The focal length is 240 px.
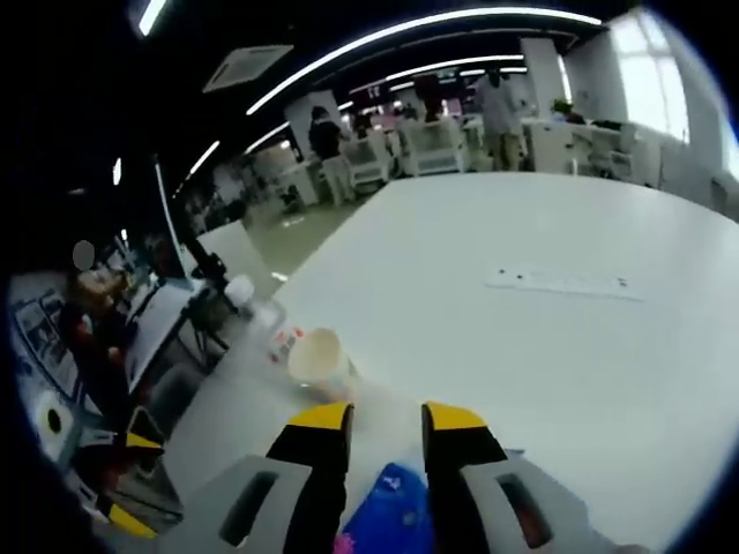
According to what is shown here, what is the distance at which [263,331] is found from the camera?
245 millimetres

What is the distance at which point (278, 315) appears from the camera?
260mm

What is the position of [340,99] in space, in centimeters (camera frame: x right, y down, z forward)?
(-68.8, -325.1, 324.7)

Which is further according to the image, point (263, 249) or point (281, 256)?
point (263, 249)

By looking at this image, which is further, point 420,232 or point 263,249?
point 263,249

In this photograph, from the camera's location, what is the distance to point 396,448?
0.726 feet

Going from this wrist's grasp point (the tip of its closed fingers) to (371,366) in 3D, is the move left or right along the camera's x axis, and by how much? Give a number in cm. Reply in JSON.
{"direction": "left", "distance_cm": 2.3}

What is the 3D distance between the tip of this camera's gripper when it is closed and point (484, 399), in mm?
163

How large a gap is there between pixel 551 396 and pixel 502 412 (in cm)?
6.0

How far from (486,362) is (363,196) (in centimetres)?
333.2

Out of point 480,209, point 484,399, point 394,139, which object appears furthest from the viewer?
point 394,139

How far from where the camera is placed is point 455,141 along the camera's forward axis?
1.84 meters

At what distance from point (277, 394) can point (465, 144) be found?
111.08 inches

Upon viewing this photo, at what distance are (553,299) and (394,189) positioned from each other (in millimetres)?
721

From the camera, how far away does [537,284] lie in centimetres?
32.5

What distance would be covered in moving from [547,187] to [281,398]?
825 millimetres

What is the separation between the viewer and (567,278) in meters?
0.31

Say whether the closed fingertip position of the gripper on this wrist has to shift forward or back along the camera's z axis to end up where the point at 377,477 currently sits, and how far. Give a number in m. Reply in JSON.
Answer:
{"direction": "forward", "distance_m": 0.072}

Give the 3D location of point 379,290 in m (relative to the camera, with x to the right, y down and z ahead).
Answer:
(-0.001, 0.003, 0.438)

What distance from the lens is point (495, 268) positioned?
0.38m

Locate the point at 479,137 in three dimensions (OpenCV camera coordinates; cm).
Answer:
(117.4, -177.8, 231.4)

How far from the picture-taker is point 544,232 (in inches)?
16.15

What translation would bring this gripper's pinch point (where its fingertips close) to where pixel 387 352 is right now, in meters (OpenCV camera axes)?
(-0.001, 0.032, 0.201)

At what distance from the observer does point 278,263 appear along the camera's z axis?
2507mm

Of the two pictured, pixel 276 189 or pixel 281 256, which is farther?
pixel 276 189

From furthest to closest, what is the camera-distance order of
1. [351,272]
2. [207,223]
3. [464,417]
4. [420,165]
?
[207,223]
[420,165]
[351,272]
[464,417]

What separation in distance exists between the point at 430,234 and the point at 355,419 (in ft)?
1.35
